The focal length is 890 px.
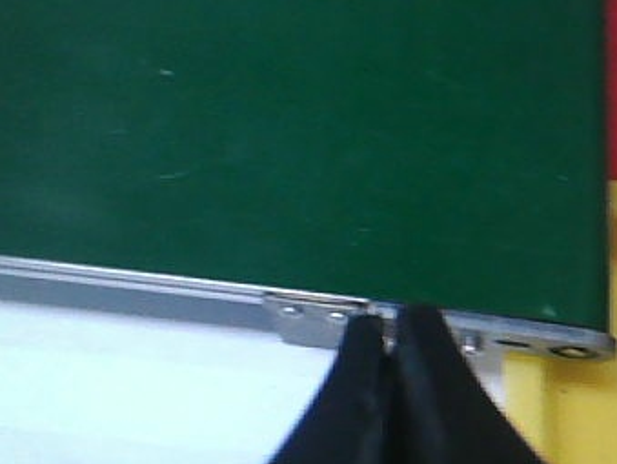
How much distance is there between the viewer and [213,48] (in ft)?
1.048

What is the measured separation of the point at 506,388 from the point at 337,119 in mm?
111

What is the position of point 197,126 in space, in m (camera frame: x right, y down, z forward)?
(-0.038, -0.036, 0.311)

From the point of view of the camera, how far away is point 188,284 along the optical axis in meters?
0.299

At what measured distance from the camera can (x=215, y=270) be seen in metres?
0.296

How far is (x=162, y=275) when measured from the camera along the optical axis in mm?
299

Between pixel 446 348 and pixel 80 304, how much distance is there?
28.8 cm

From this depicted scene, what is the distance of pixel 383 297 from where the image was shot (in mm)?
289

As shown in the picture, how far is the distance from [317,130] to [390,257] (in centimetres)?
5.2

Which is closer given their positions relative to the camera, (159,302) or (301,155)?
(301,155)

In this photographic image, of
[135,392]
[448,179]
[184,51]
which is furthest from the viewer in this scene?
[135,392]

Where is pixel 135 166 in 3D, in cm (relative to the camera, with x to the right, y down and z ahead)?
(-5.8, -2.2, 30.8)

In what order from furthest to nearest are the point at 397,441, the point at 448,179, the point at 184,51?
the point at 184,51, the point at 448,179, the point at 397,441

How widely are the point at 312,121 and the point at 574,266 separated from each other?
101mm

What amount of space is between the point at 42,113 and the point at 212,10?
0.226 feet

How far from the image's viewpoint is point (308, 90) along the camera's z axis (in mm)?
312

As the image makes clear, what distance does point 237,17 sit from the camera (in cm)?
32.3

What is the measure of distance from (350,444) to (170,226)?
224 mm

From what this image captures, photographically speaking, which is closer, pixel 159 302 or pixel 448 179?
pixel 448 179

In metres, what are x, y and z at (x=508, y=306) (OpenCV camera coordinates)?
(0.064, 0.024, 0.285)

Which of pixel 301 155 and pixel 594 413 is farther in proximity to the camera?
pixel 594 413

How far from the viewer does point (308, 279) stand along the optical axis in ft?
0.960

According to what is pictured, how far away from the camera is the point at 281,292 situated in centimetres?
29.4
